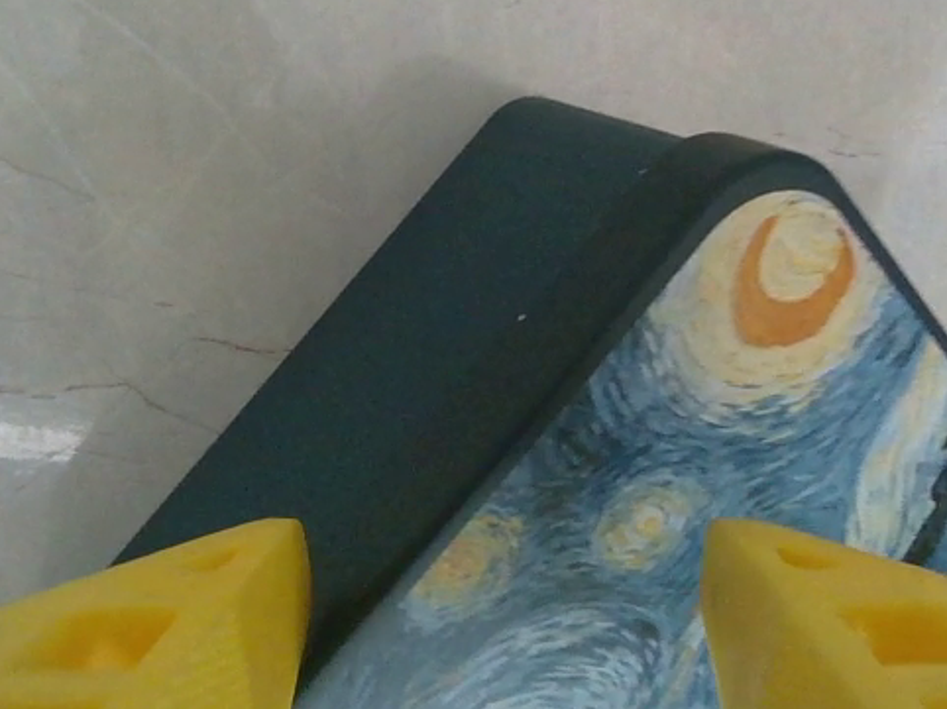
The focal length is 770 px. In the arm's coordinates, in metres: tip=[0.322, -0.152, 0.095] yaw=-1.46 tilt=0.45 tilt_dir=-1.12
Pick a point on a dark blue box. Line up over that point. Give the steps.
Dark blue box: at (668, 444)
Where the gripper would land: (499, 549)
Error right in the picture ≈ 0.023 m
Error up in the picture ≈ 0.009 m
Picture right, in the arm's axes = (cos(yaw), sin(yaw)) = (cos(-1.46), sin(-1.46)) = (0.111, -0.994)
Picture up, in the arm's axes = (-sin(yaw), cos(yaw)) = (0.994, 0.111)
Move = error right × picture right + error up × picture up = 0.023 × (0.111, -0.994) + 0.009 × (0.994, 0.111) = (0.011, -0.022) m
Goal = tip + move = (0.322, -0.152) + (0.011, -0.022) = (0.333, -0.174) m
Length of the move = √(0.011² + (-0.022)²) = 0.025 m
Lined up already (within 0.02 m)? 0.025 ≥ 0.02, so no
